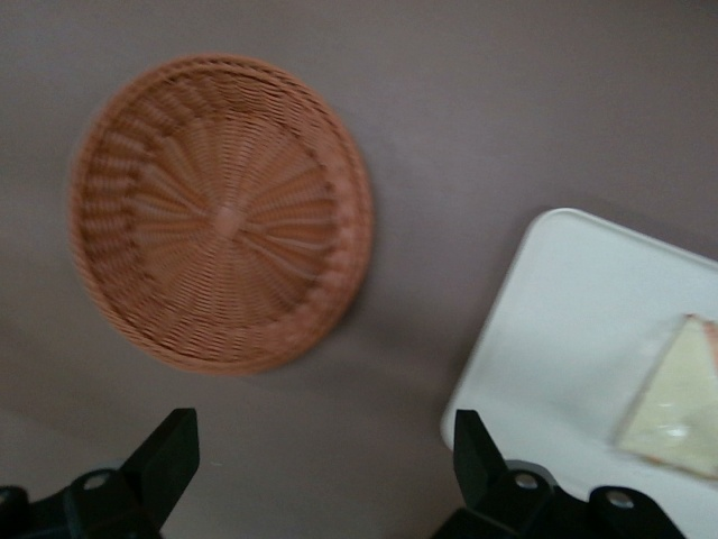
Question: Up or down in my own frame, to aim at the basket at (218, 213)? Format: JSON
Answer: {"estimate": "up"}

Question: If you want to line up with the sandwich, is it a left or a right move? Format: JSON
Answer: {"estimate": "right"}

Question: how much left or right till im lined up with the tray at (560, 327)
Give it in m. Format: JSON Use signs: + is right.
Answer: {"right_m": 0.205}

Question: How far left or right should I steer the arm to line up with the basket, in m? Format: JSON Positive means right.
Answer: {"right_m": -0.132}

